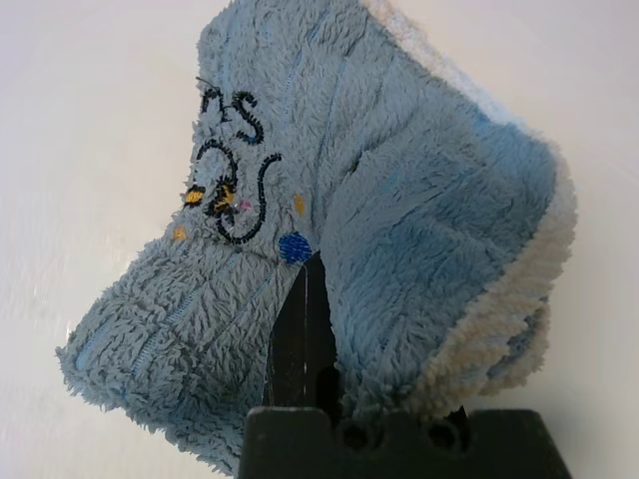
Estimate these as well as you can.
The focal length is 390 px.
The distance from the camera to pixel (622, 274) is 6 inches.
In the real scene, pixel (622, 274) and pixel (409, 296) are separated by 4 inches, point to point.
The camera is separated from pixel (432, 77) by 6 inches.
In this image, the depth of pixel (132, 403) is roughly 4 inches.
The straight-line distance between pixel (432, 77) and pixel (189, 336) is 5 inches.
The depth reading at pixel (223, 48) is 6 inches.
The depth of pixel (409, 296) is 4 inches.
